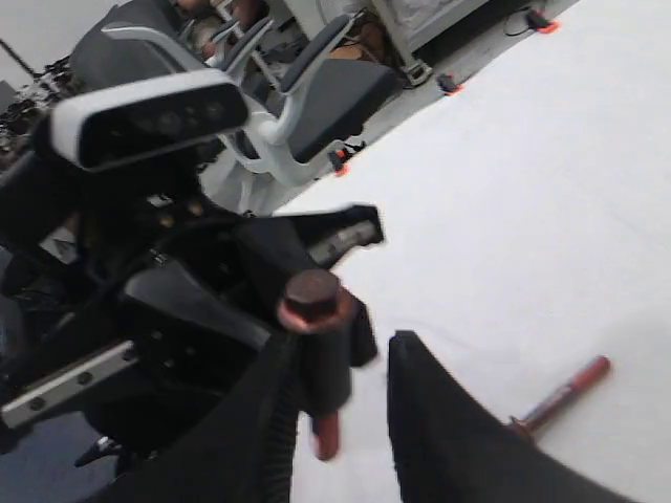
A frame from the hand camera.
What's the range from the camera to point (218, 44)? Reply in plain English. Looking through the camera, point (218, 44) is about 234.1 cm away.
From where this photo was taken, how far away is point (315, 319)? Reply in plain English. Point (315, 319) lies at roughly 12.3 cm from the camera.
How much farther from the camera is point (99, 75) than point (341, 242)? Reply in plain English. Relative to point (341, 242), point (99, 75) is further back by 200.2 cm.
